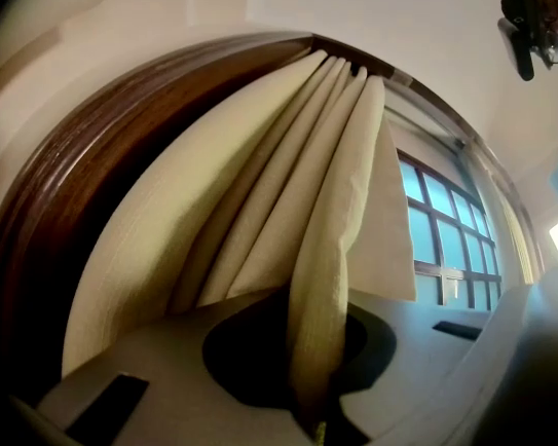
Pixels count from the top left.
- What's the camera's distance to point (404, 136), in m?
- About 0.658 m.
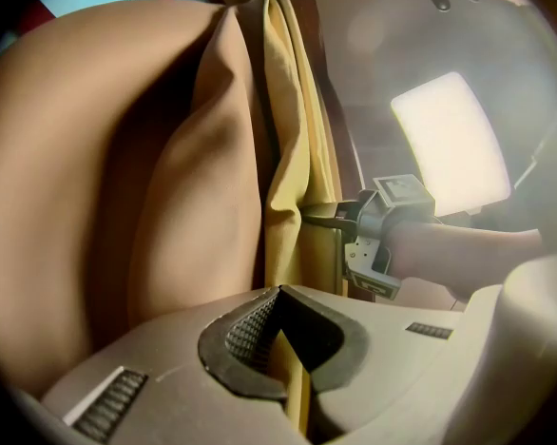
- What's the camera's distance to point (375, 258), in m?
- About 0.135 m.
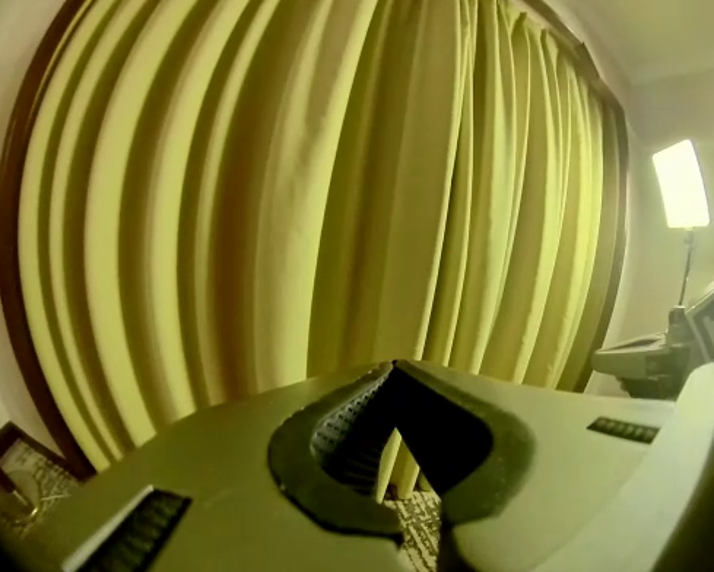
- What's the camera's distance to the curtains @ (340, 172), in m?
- About 0.500 m.
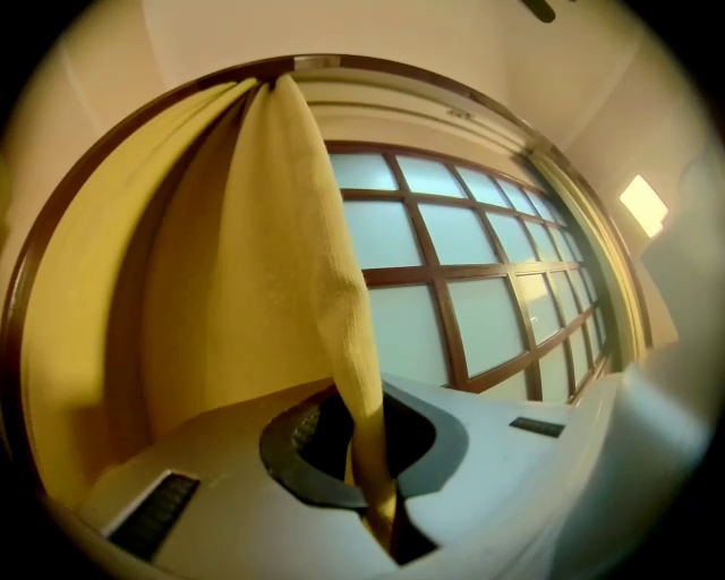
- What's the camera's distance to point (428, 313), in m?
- About 0.351 m.
